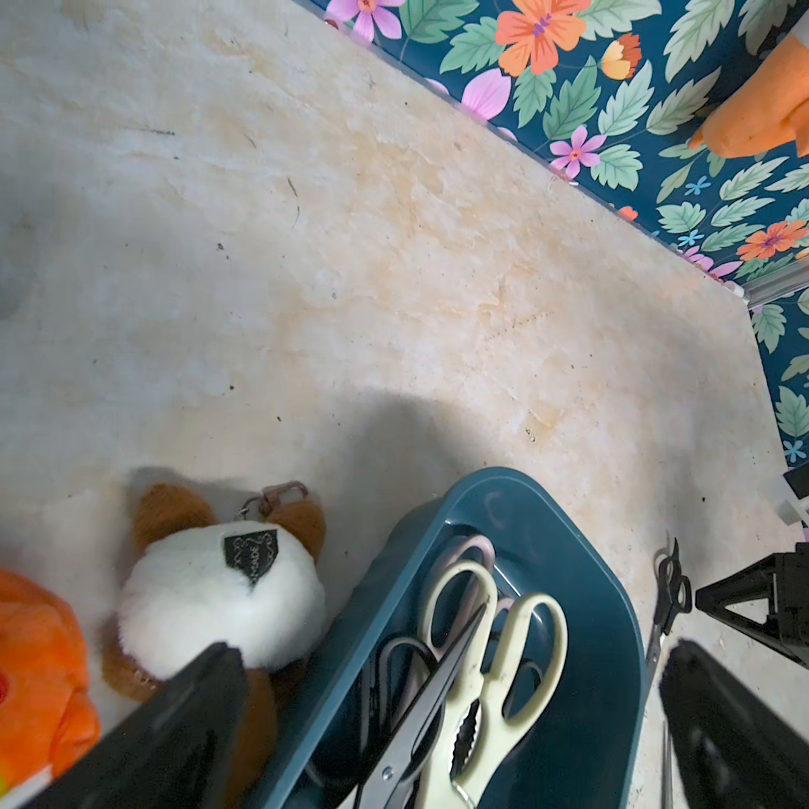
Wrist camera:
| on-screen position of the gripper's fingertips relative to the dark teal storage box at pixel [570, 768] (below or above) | above |
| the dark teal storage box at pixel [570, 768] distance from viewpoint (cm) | 23 |
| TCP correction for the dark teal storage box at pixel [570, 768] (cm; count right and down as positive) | [6, 17] |
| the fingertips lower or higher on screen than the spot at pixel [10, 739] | higher |
